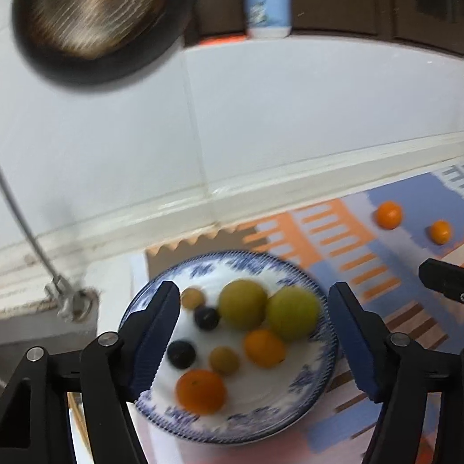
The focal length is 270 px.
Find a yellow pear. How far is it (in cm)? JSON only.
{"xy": [242, 304], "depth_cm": 22.9}
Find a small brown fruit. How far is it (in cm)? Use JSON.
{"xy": [224, 359], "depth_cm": 20.7}
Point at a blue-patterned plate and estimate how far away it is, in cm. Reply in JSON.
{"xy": [279, 420], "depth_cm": 16.4}
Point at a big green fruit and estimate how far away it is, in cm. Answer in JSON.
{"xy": [293, 312], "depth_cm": 21.6}
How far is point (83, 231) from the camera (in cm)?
33.5
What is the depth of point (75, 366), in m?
0.061
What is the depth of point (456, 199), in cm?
39.5
